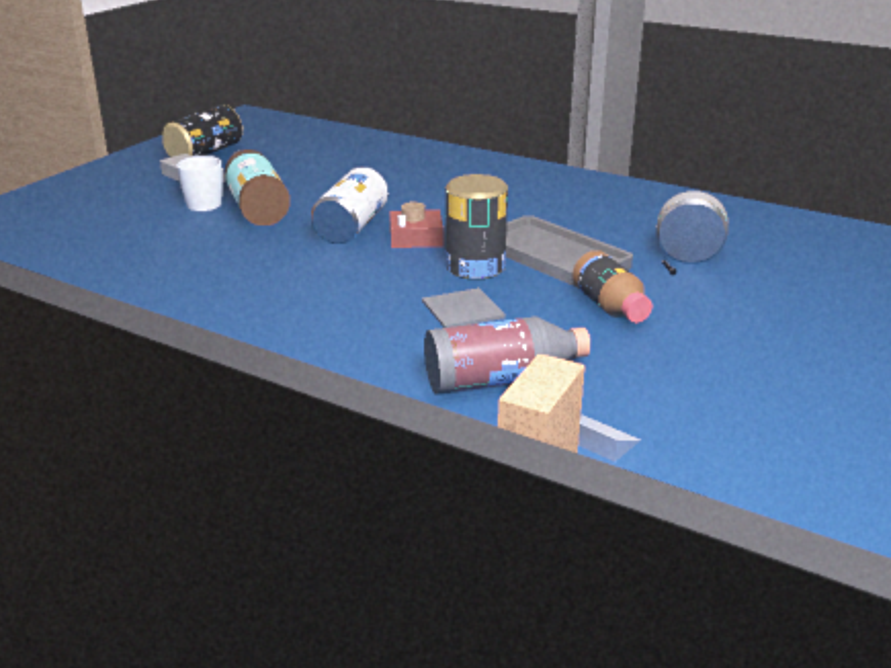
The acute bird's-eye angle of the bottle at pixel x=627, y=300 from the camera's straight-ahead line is 22 degrees.
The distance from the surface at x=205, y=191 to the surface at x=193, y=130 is 21.2 cm.
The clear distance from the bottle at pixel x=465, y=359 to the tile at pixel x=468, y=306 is 9.0 cm.
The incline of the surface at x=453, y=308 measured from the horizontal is 0 degrees.
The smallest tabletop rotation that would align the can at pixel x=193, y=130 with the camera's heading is 33 degrees.
